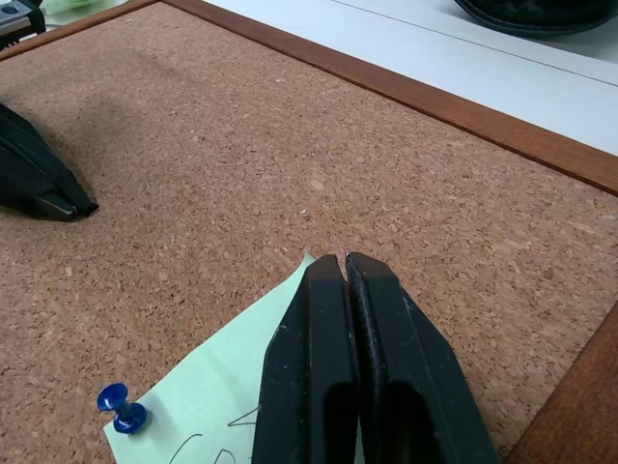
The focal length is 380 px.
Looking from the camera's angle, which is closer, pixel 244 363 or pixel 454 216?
pixel 244 363

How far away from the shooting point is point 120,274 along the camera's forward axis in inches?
5.01

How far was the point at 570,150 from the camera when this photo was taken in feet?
0.450

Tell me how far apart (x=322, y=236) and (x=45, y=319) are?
0.092 m

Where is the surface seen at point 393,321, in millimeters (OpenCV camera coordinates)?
(16, 16, 69)

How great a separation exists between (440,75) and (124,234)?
18.0cm

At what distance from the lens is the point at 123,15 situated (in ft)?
0.964

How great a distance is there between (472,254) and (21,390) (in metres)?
0.136

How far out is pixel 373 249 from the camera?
0.121 meters

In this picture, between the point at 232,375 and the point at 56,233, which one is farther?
the point at 56,233

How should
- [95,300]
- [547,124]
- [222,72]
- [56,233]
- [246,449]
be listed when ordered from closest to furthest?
[246,449] < [95,300] < [56,233] < [547,124] < [222,72]

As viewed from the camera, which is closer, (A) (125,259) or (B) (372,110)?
(A) (125,259)

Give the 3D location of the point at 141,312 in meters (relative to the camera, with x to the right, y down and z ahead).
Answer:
(-0.050, 0.025, 0.116)

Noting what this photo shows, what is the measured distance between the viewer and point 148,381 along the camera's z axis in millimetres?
102

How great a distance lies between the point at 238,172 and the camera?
0.154 meters

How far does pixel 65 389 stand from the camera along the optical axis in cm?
10.4

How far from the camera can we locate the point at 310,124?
16.9 centimetres

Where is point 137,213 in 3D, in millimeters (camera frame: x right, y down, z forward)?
(-64, -7, 145)

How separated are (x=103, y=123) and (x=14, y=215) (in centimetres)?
6.4

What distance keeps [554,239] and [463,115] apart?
0.220 ft

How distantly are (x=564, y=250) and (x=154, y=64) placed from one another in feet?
0.762

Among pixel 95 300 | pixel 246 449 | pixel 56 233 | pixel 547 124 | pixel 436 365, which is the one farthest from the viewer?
pixel 547 124

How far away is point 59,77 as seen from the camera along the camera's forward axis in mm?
233
